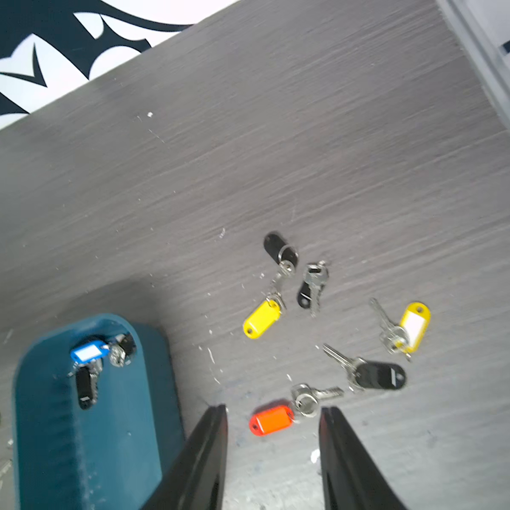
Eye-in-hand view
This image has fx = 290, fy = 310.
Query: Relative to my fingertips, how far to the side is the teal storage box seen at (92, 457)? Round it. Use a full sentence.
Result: Seen from the wrist camera, the teal storage box seen at (92, 457) is offset from the fingertips by 22 cm to the left.
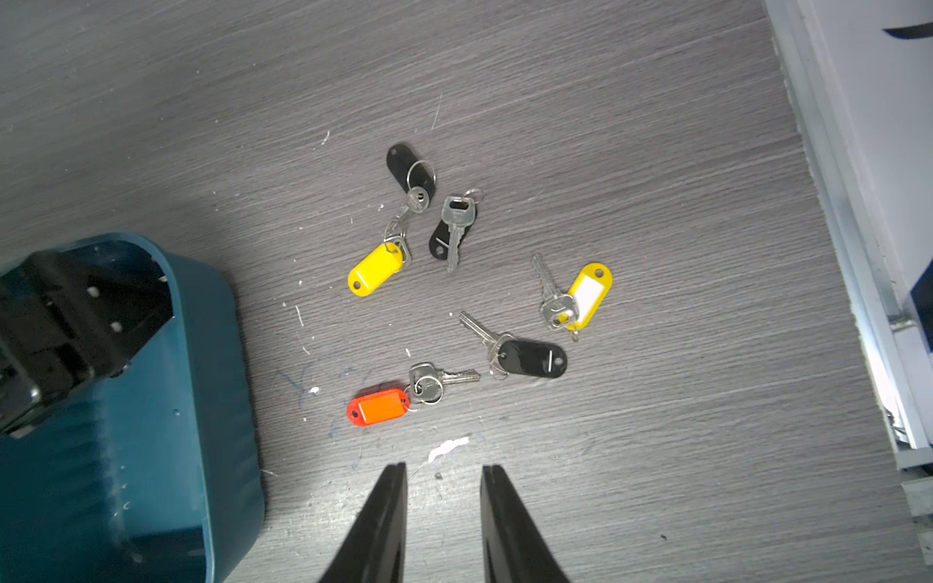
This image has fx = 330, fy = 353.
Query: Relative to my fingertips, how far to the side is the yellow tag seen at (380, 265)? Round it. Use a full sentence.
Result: Seen from the wrist camera, the yellow tag seen at (380, 265) is offset from the fingertips by 6 cm to the left.
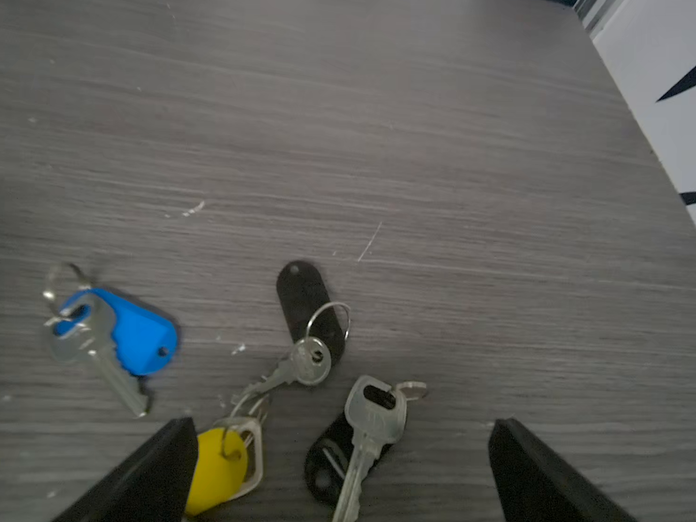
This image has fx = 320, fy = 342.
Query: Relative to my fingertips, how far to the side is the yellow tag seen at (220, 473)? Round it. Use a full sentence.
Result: Seen from the wrist camera, the yellow tag seen at (220, 473) is offset from the fingertips by 5 cm to the left.
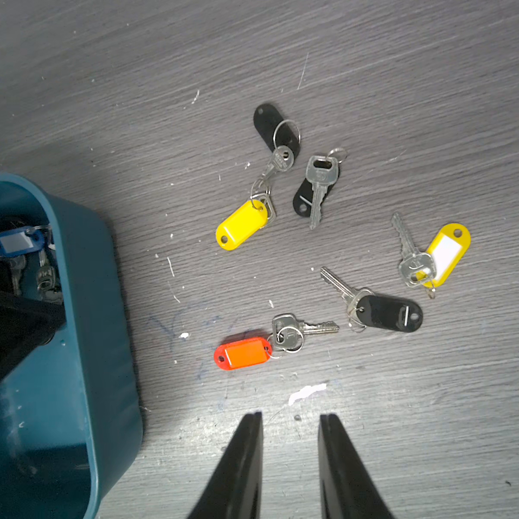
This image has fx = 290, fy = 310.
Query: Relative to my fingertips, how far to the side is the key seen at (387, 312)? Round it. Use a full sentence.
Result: Seen from the wrist camera, the key seen at (387, 312) is offset from the fingertips by 7 cm to the right.
